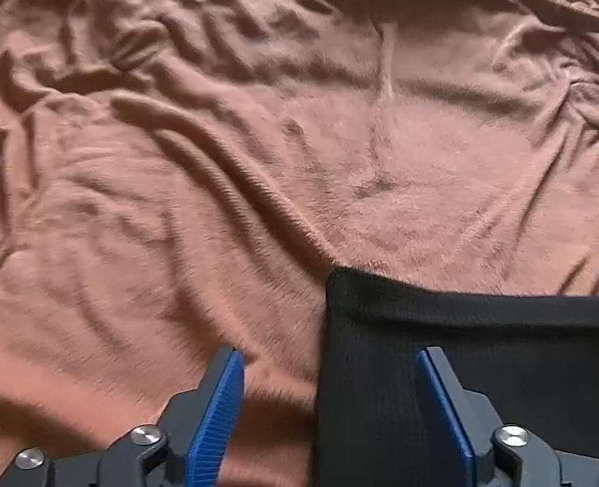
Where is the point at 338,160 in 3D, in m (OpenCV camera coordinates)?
(0.022, -0.047, 0.228)

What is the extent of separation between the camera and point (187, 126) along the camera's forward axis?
0.785ft

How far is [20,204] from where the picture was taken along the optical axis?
21.6 cm

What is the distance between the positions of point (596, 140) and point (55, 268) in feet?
1.212

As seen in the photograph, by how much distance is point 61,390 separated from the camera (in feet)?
0.505

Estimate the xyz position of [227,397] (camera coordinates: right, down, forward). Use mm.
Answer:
(-18, 39, 97)

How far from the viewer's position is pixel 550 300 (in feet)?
0.527

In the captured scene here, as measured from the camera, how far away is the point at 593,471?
0.057 m

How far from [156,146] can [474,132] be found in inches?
8.00

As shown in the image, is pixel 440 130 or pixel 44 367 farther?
pixel 440 130

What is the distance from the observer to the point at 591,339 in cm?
14.4

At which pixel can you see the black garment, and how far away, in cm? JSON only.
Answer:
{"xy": [589, 386], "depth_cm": 13.0}

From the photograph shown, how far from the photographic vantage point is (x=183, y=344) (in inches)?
6.68

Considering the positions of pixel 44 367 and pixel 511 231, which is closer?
pixel 44 367

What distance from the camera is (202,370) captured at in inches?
6.41

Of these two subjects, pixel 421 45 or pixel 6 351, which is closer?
pixel 6 351

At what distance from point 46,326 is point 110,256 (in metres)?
0.050

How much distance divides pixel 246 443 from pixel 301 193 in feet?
0.417
